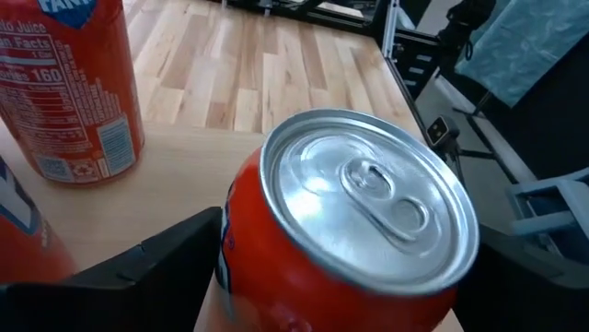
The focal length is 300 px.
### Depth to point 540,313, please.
6.0 centimetres

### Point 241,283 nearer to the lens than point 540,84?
yes

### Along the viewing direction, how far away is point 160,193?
19.6 centimetres

